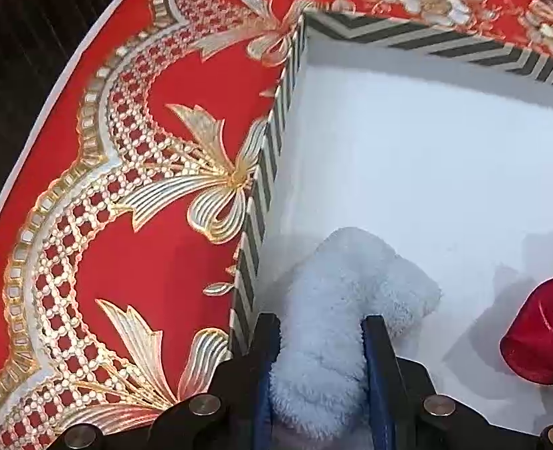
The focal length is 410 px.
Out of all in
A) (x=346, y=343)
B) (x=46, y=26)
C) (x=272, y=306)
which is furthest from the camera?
(x=46, y=26)

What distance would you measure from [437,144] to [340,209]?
0.062 m

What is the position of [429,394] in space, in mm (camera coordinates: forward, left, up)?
(82, -33, -38)

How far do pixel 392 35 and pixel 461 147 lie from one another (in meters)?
0.066

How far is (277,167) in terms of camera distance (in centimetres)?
16.3

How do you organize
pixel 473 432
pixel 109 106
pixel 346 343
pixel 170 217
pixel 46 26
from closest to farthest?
1. pixel 473 432
2. pixel 346 343
3. pixel 170 217
4. pixel 109 106
5. pixel 46 26

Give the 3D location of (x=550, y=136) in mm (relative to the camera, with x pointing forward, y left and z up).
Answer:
(190, -151, 51)

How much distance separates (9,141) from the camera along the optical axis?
312 mm

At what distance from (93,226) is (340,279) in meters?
0.123

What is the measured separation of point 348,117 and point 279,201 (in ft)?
0.200

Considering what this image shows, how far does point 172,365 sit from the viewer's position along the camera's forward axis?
6.08 inches

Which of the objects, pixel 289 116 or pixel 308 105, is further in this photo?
pixel 308 105

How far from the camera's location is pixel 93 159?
0.641 feet

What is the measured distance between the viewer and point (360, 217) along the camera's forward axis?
0.174m

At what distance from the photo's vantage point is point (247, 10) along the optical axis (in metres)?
0.237

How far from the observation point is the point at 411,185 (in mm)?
179

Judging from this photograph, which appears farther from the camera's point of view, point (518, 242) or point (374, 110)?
point (374, 110)

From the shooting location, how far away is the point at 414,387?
0.085m

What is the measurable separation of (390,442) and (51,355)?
150 mm

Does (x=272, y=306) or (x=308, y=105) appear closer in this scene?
(x=272, y=306)

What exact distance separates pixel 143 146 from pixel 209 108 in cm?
3.9

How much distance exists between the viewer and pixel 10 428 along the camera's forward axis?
14.2cm

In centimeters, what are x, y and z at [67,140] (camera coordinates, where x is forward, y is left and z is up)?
(20.1, 11.5, 4.5)
